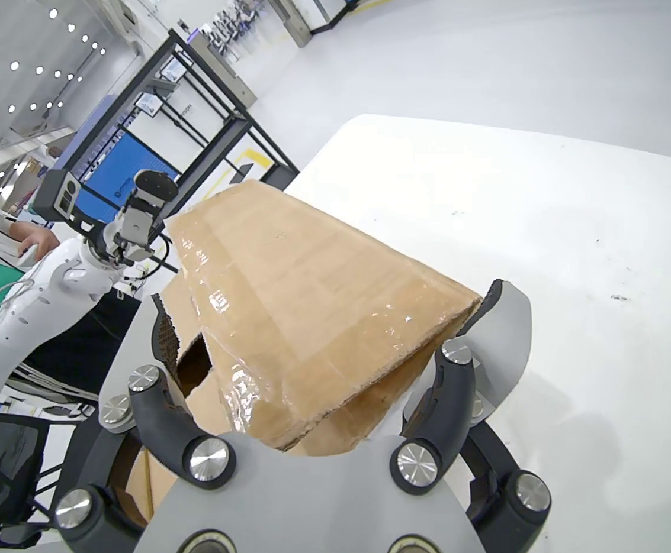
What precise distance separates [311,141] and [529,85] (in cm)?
152.5

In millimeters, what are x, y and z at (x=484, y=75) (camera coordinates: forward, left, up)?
(1498, -795, 1079)

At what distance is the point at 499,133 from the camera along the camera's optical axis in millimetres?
360

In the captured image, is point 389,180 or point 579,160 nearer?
point 579,160

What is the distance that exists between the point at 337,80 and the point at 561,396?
3089 mm

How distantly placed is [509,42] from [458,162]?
1778 mm

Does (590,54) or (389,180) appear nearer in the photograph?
(389,180)

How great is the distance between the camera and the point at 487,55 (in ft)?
5.119

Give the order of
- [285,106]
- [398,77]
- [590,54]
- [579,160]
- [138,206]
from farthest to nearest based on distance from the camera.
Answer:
[285,106], [398,77], [590,54], [138,206], [579,160]

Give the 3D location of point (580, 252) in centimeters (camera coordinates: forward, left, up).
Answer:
(24.9, -21.4, 2.0)

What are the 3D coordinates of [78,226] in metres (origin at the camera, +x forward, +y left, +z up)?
(0.384, 0.371, 0.071)

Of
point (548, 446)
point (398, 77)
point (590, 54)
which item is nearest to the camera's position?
point (548, 446)

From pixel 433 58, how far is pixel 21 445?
2.990 meters

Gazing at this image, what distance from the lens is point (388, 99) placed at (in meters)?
1.961

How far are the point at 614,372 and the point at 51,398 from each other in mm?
1151

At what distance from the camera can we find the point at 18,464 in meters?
0.974

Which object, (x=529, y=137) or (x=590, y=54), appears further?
(x=590, y=54)

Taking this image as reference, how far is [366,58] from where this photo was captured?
2512 millimetres

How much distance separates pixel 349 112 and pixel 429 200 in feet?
7.057

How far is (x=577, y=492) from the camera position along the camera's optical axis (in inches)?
7.16

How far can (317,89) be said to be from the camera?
2802 mm

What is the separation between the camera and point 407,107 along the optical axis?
5.871ft

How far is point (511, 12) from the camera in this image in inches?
63.00
